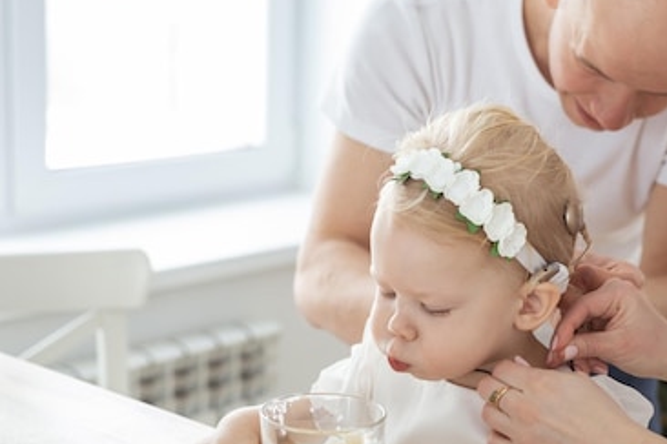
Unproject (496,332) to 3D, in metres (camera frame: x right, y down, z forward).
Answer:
(0.17, 0.11, 1.48)

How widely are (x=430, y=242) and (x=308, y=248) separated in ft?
2.37

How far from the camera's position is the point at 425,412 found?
1.55 m

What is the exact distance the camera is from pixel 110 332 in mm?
2251

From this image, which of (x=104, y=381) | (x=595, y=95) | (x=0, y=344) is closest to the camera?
(x=595, y=95)

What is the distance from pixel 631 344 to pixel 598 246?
58 cm

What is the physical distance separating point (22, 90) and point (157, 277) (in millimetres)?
536

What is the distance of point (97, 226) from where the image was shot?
3411mm

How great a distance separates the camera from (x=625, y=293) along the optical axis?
5.29 feet

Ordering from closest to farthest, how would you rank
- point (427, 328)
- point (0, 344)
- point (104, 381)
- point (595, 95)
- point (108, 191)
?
point (427, 328), point (595, 95), point (104, 381), point (0, 344), point (108, 191)

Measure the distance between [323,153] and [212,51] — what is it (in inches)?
15.6

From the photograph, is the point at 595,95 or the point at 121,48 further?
the point at 121,48

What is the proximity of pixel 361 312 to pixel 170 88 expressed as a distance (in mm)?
1801

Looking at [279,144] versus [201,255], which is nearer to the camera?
[201,255]

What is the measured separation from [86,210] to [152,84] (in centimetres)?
39

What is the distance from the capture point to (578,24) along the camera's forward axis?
1795 mm

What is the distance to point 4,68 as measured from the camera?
3176mm

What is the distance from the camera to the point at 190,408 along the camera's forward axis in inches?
128

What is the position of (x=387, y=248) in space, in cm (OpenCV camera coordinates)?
(5, 3, 145)

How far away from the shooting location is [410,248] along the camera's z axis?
1.44 meters

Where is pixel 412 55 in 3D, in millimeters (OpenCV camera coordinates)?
(116, -243, 2093)

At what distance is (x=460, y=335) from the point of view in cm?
146
